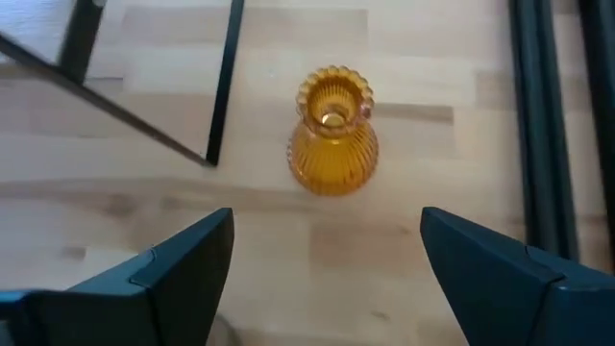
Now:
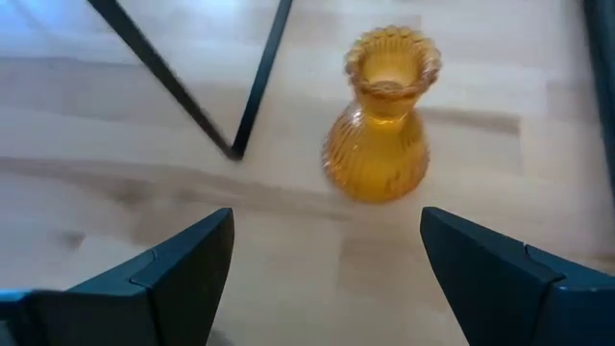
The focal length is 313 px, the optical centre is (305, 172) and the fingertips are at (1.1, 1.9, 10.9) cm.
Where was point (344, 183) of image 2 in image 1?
[308, 182]
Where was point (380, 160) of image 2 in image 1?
[335, 165]
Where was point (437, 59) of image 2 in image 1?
[369, 97]
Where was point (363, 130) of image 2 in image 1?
[319, 146]
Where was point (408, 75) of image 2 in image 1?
[349, 107]
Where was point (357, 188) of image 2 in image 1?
[320, 186]
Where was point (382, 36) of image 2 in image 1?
[325, 77]
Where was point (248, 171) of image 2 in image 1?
[224, 176]
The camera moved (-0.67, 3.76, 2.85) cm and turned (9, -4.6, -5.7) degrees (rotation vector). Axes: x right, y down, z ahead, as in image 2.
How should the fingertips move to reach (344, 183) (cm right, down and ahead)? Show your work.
Match in image 1: (308, 182)
Lens distortion: small
Corrected for the turn = (308, 182) rotated by (-9, 4.6, 5.7) degrees = (330, 233)
Shift in y = 233 - 183 = 50 px
Pixels from centre = 233 - 172 = 61 px
Depth = (focal length · move down - pixels from centre · move ahead) / shift = (313 · 3.76 - 61 · 2.85) / 50 = (1176.88 - 173.85) / 50 = 1003.03 / 50 = 20.1 cm
Right of the camera = (x - centre x) · depth / focal length = (344 - 305) · 20.1 / 313 = 2.5 cm
Down from the camera = (y - centre y) · depth / focal length = (183 - 172) · 20.1 / 313 = 0.7 cm
Offset = (right, down, depth) - fingertips = (2.5, 0.7, 20.1) - (1.1, 1.9, 10.9) = (1.4, -1.2, 9.2) cm
Would closing now pinch that exact spot? no
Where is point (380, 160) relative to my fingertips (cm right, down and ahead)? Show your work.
Match in image 1: (335, 165)
Lens distortion: small
Corrected for the turn = (335, 165) rotated by (-9, 4.6, 5.7) degrees = (359, 219)
Shift in y = 219 - 160 = 59 px
Pixels from centre = 219 - 172 = 47 px
Depth = (focal length · move down - pixels from centre · move ahead) / shift = (313 · 3.76 - 47 · 2.85) / 59 = (1176.88 - 133.95) / 59 = 1042.93 / 59 = 17.7 cm
Right of the camera = (x - centre x) · depth / focal length = (380 - 305) · 17.7 / 313 = 4.2 cm
Down from the camera = (y - centre y) · depth / focal length = (160 - 172) · 17.7 / 313 = -0.7 cm
Offset = (right, down, depth) - fingertips = (4.2, -0.7, 17.7) - (1.1, 1.9, 10.9) = (3.1, -2.6, 6.8) cm
Would closing now pinch that exact spot? no
